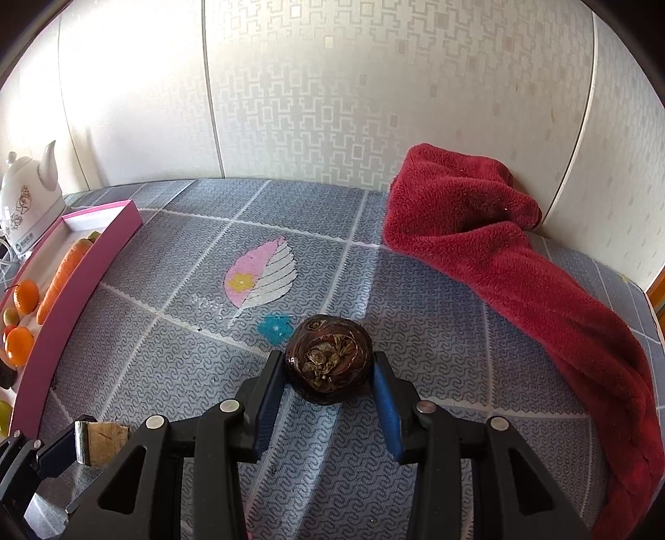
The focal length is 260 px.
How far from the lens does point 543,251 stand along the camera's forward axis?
19.6 centimetres

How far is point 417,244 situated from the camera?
0.483ft

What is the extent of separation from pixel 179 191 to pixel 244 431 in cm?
28.6

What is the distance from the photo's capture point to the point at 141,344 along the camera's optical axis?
5.07 inches

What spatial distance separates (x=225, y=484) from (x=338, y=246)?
0.543ft

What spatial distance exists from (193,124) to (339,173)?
0.189 m

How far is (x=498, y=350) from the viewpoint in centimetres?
13.0

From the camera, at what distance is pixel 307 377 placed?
0.103m

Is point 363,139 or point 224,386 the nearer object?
point 224,386

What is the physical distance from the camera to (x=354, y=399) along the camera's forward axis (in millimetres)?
115

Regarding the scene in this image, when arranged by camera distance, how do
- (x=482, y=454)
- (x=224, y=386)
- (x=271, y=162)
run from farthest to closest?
(x=271, y=162) → (x=224, y=386) → (x=482, y=454)

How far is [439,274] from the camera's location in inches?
6.71

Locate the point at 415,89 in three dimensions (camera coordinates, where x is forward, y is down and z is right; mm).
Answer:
(161, -175, 77)

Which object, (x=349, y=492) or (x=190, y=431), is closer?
(x=190, y=431)

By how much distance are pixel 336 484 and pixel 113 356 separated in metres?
0.155

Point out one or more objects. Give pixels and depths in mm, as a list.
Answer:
- red towel [520,266]: 119 mm
- round dark brown fruit [329,357]: 106 mm

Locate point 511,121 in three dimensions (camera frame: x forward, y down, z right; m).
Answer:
(0.150, -0.156, 0.171)

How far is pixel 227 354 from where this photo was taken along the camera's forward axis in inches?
5.11
